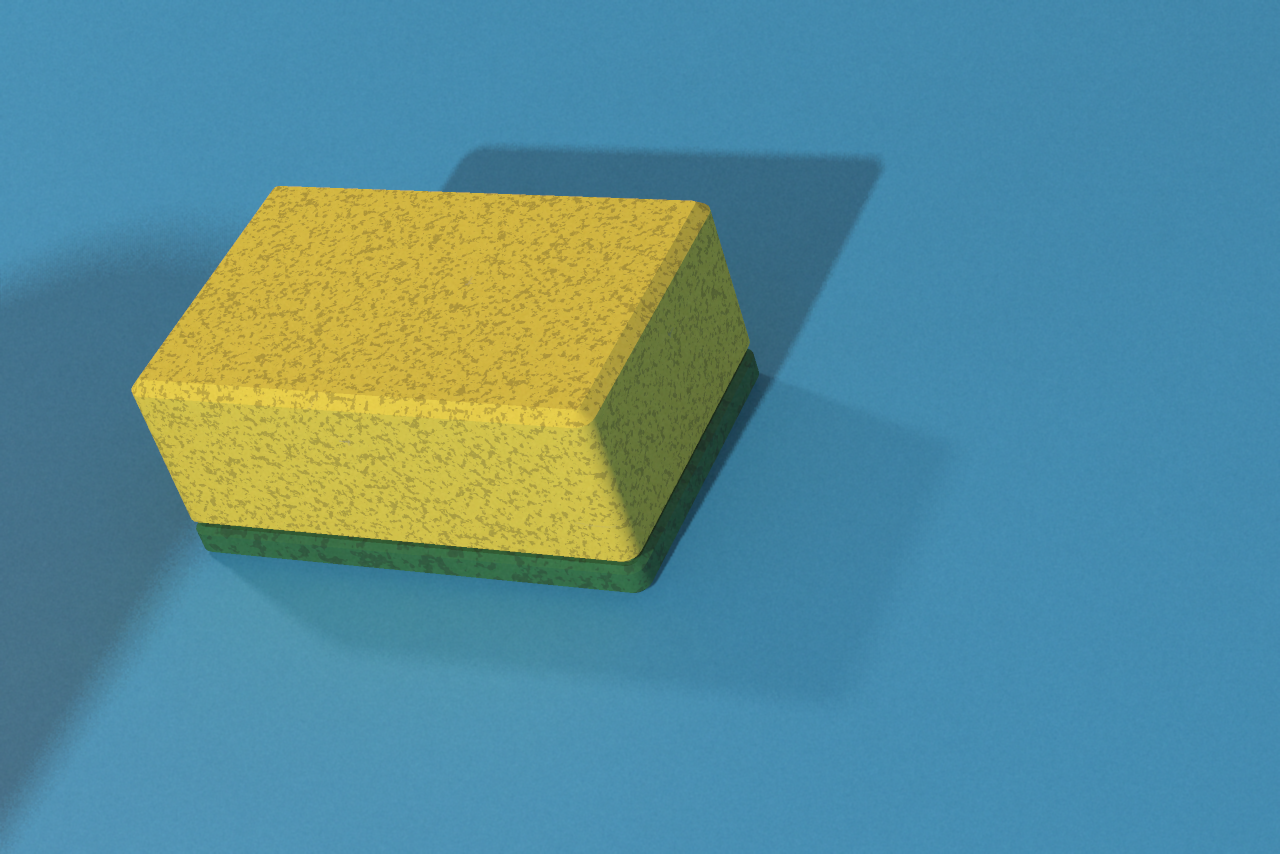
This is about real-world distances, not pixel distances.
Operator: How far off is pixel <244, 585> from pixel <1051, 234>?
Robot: Roughly 15.1 cm in a straight line.
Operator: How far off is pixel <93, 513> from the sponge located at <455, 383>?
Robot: Roughly 9.5 cm in a straight line.
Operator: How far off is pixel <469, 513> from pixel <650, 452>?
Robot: Roughly 3.1 cm in a straight line.
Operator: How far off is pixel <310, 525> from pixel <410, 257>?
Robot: Roughly 4.7 cm in a straight line.
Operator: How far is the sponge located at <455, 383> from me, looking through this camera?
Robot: About 48.3 cm from the camera.
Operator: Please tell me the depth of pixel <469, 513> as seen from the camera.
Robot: I'd say 49.4 cm.
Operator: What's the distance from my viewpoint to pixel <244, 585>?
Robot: That's 52.0 cm.
